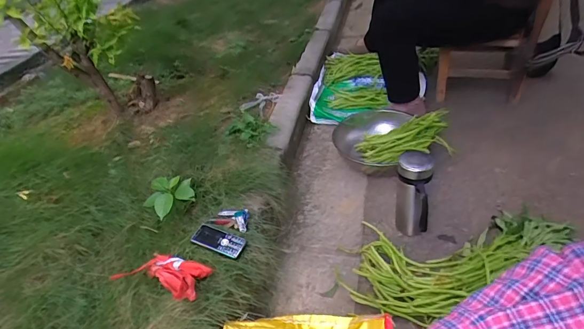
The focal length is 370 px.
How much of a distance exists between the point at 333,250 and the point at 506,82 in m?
0.945

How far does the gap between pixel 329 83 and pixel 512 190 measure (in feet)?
3.108

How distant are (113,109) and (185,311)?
1117 mm

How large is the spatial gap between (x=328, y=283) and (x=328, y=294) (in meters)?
0.027

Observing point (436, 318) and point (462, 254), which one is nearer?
point (436, 318)

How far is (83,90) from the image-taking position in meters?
1.877

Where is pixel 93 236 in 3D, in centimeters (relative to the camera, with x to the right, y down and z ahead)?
(-54.4, 19.6, 101.4)

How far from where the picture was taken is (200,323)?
2.269 feet

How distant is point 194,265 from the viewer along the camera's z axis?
773mm

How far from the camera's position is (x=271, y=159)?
44.34 inches

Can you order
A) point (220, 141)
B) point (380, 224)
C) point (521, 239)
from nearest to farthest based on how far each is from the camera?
point (521, 239)
point (380, 224)
point (220, 141)

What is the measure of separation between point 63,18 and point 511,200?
1.564 m

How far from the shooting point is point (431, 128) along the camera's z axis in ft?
3.747

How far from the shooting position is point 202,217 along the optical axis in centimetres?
96.9

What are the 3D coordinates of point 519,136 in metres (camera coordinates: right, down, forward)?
(0.747, -0.092, 1.217)

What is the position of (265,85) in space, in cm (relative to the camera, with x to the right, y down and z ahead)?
(-11.9, -35.5, 167.0)

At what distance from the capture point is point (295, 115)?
1325mm

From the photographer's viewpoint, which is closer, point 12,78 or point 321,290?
point 321,290

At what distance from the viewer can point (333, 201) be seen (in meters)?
1.153

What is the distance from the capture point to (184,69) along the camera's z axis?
200.6 cm

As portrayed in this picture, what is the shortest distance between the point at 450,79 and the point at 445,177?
512 millimetres

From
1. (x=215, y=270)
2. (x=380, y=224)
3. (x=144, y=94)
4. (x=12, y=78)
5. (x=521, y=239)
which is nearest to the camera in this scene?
(x=215, y=270)

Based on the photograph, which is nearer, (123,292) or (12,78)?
(123,292)
